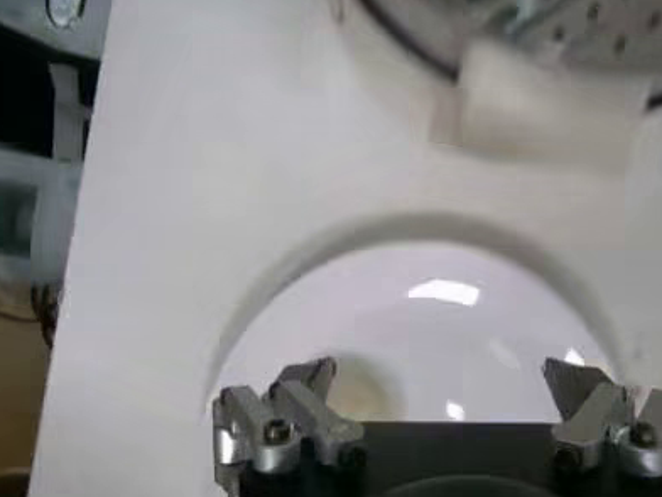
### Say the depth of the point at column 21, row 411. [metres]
1.222 m.

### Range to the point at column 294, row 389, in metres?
0.176 m.

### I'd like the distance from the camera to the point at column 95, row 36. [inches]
40.1 in.

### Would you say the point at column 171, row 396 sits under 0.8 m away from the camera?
Yes.

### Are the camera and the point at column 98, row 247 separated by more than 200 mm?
Yes.

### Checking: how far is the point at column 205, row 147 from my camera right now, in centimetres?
42.7 cm.

